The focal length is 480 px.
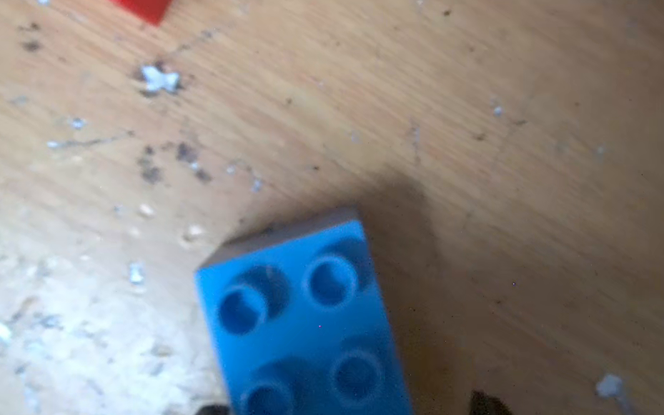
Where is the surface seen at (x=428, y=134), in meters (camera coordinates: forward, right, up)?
(0.102, 0.021, 0.015)

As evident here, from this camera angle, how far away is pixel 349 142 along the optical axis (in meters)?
0.10

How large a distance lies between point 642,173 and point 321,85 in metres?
0.07

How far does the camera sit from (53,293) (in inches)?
4.19

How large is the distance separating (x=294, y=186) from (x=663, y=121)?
81 millimetres

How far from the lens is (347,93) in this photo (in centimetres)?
10.1

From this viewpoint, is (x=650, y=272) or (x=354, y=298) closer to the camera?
(x=354, y=298)

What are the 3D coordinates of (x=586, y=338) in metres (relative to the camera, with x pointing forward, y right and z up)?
(0.109, 0.056, -0.026)

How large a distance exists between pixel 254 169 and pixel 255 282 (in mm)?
26

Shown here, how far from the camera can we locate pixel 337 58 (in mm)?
100

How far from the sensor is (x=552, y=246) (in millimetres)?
106

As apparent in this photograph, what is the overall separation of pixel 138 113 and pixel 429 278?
71 millimetres

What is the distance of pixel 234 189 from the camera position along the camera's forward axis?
104mm

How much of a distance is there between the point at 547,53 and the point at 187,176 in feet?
0.27

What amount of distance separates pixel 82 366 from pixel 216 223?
4.1 centimetres

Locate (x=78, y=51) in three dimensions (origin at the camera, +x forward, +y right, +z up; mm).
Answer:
(100, -54, 31)

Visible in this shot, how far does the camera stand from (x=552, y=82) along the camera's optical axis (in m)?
0.10

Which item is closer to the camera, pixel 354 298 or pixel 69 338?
pixel 354 298

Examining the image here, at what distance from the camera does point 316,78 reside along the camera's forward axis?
0.10 meters

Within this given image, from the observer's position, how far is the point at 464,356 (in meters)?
0.11

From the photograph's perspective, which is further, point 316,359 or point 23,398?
point 23,398
